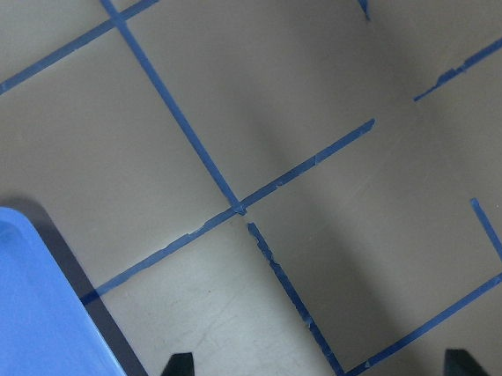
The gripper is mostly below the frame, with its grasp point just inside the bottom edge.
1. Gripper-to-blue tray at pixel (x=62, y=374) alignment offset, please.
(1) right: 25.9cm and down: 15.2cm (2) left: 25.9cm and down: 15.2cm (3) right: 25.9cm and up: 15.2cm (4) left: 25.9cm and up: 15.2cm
2
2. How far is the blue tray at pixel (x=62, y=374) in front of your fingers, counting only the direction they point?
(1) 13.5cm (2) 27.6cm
2
